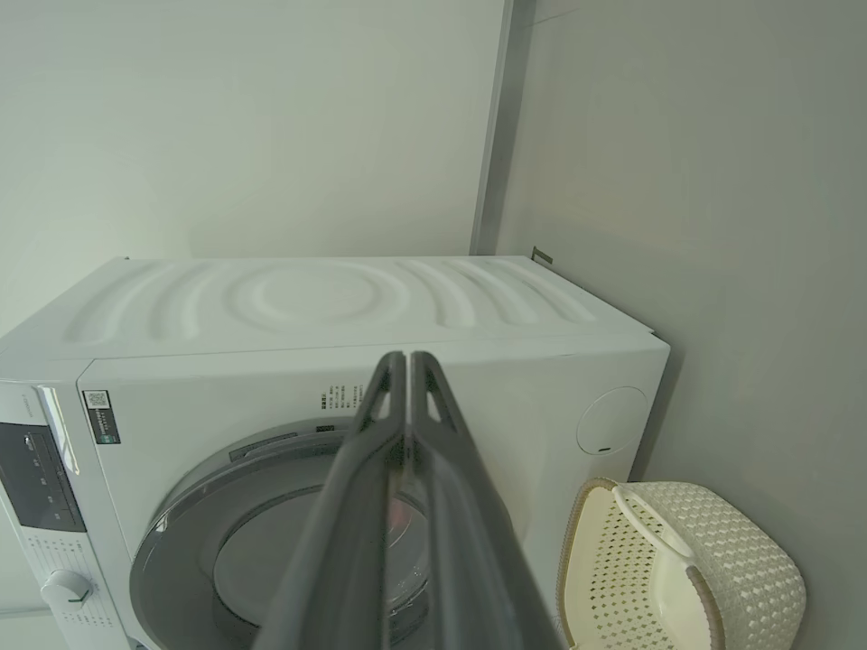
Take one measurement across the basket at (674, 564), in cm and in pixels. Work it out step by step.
Real span: about 24.5 cm
Edges: (561, 564), (794, 564)
Span in pixels = 794 - 561 = 233 px
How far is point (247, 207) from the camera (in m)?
0.897
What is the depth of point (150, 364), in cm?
43.3
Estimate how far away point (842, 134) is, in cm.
37.5
